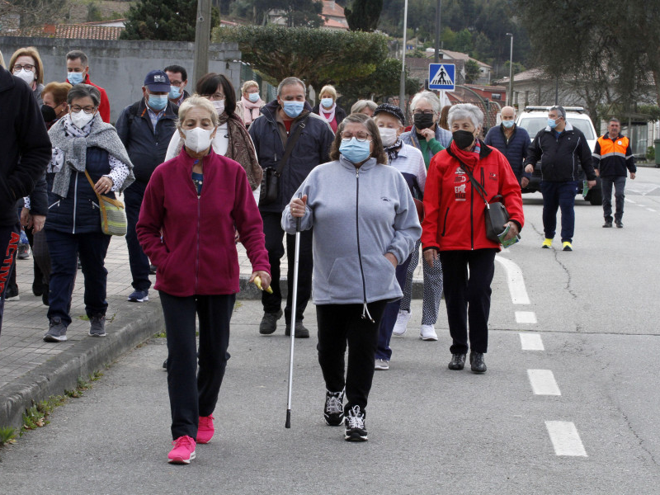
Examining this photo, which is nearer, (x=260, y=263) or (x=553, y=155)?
(x=260, y=263)

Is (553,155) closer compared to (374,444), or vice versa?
(374,444)

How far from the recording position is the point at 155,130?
340 inches

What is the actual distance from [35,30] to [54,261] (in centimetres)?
3559

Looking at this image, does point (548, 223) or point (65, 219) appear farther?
point (548, 223)

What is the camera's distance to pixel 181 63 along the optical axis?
82.5 ft

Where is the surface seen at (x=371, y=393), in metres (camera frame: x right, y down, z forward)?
(0.26, 0.91, 6.39)

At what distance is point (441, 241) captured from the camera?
696cm

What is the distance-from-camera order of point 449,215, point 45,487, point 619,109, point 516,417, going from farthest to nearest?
1. point 619,109
2. point 449,215
3. point 516,417
4. point 45,487

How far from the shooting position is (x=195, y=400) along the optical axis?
4932 millimetres

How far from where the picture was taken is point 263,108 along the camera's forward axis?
8045mm

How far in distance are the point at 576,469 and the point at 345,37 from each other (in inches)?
1595

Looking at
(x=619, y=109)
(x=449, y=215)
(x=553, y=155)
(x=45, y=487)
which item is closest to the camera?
(x=45, y=487)

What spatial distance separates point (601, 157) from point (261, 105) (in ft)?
21.3

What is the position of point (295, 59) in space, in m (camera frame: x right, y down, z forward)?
(-1.48, -8.13, 44.37)

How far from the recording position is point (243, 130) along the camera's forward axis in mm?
7299

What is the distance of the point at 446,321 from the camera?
910cm

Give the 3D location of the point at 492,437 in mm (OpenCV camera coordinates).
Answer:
(862, 1007, 5425)

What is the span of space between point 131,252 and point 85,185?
164cm

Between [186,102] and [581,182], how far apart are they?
15.5 metres

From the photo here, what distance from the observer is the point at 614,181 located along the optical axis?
56.3 ft

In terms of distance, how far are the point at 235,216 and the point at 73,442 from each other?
1.43 metres

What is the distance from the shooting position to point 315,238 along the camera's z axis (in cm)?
547
